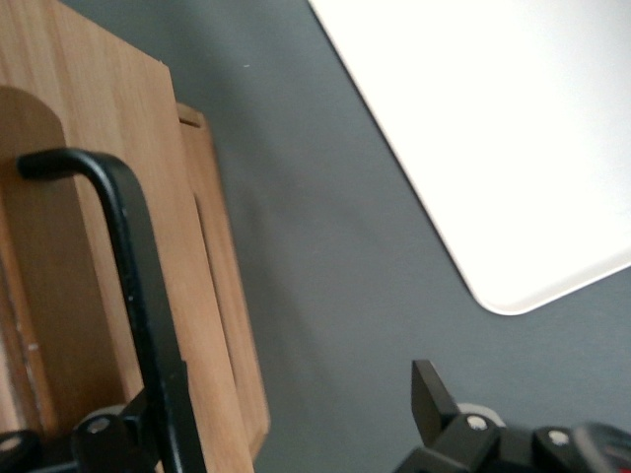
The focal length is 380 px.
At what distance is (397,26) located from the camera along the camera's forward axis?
0.345 m

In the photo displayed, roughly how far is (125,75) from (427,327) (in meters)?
0.327

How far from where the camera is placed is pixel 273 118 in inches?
14.89

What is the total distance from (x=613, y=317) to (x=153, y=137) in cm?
40.6

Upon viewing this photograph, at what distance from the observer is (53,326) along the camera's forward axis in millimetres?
121

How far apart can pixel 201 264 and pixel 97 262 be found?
0.078 metres

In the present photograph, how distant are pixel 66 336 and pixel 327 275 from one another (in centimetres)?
28.1

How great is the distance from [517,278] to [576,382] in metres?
0.117

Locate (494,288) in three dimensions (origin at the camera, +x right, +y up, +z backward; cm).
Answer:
(16.6, -4.9, -35.9)

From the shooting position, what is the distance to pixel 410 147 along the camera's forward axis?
0.355 m

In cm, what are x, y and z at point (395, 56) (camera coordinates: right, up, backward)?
(7.0, 16.6, -34.8)

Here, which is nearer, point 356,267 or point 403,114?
point 403,114

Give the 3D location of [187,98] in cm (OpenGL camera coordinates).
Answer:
(-13.7, 14.4, -39.1)

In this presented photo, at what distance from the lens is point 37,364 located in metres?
0.114

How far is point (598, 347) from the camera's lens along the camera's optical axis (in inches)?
13.81

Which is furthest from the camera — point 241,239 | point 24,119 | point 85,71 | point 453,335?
point 241,239

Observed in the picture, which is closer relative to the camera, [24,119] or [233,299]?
[24,119]

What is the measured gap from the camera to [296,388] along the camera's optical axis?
16.28 inches

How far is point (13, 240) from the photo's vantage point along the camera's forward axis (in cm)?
11.4

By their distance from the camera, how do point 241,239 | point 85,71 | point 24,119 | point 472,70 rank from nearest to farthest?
point 24,119
point 85,71
point 472,70
point 241,239

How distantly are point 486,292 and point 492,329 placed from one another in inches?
1.51

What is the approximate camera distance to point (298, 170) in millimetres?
381
